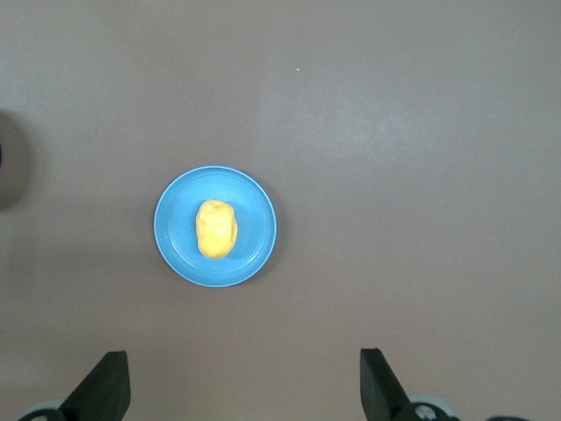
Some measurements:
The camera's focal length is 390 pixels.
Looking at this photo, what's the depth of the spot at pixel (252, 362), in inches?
27.0 inches
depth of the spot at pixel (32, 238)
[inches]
25.9 inches
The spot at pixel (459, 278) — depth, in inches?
26.1 inches
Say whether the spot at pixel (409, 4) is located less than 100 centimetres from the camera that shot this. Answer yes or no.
Yes
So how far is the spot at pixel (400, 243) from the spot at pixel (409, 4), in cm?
37.6 centimetres
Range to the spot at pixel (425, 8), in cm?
61.1 centimetres
